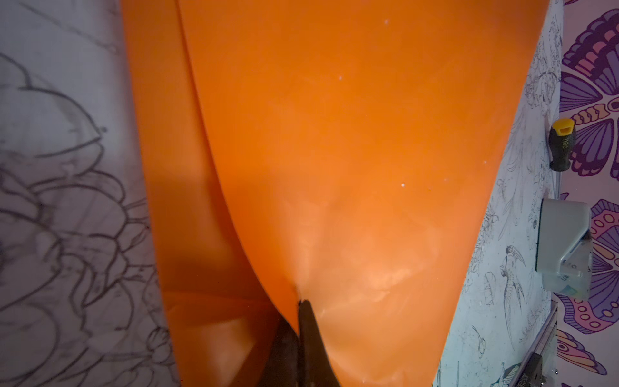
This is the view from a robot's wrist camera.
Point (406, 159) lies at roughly 4.0 inches from the camera.
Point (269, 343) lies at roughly 3.3 inches from the camera.
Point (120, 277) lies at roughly 2.5 inches from the camera.
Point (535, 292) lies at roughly 14.5 inches from the camera.
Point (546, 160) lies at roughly 14.9 inches from the camera.
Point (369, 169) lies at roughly 3.7 inches from the camera.
